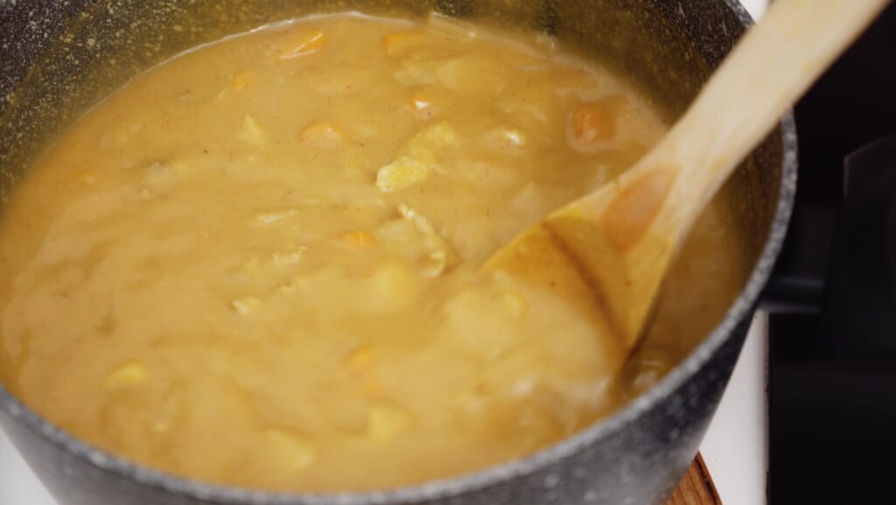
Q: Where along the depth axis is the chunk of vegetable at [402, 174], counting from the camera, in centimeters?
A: 46.4 cm
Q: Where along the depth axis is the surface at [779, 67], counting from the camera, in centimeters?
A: 39.0 cm
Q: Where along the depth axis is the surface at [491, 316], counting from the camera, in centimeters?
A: 42.2 cm
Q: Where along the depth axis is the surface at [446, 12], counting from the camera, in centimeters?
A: 52.6 cm
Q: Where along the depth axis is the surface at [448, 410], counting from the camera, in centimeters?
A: 40.4 cm
